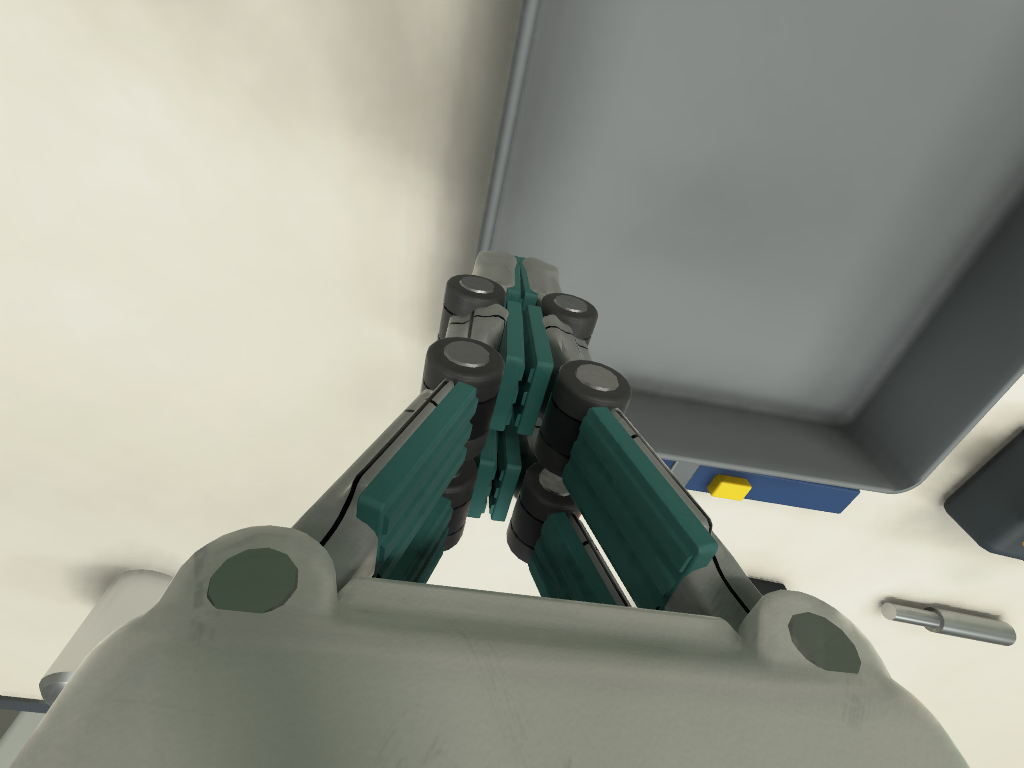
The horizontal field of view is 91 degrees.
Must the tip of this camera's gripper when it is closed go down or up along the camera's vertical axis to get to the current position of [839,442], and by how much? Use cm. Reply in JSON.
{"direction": "down", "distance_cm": 5.1}

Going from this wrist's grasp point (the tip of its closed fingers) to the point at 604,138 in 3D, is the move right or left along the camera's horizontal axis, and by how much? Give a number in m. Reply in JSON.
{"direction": "right", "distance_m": 0.051}

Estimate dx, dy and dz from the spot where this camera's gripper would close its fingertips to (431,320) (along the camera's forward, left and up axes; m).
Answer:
(0.178, 0.050, 0.032)

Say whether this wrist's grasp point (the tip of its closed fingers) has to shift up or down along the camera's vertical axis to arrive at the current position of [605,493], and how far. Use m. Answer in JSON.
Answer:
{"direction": "down", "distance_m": 0.028}

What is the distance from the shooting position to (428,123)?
0.264m

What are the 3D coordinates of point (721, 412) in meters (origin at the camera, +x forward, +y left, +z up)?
(0.351, -0.147, -0.020)

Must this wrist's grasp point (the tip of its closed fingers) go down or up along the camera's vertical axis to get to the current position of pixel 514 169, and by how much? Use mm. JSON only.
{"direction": "up", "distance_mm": 106}

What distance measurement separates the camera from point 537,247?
0.295 metres

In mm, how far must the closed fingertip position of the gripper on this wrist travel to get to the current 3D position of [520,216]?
161

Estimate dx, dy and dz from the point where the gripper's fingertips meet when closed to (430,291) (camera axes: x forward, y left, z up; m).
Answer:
(0.167, 0.049, 0.049)

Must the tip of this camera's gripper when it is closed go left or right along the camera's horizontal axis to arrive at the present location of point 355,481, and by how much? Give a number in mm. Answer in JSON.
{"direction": "left", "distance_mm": 17}

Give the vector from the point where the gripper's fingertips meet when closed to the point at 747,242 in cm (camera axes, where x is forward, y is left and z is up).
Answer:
(14.8, -14.2, 7.4)

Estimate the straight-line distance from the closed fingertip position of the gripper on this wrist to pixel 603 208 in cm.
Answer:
17.1

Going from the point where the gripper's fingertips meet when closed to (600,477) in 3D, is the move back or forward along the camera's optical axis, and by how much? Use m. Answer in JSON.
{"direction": "back", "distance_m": 0.062}

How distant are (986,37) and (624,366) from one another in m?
0.240

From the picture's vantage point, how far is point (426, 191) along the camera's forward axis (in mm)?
283

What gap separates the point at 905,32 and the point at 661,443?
0.774 feet

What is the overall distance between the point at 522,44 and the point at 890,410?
0.331 m

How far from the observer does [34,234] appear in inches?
11.40

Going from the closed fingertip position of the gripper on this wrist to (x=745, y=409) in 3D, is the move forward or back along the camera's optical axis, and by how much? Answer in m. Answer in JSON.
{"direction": "forward", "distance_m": 0.212}
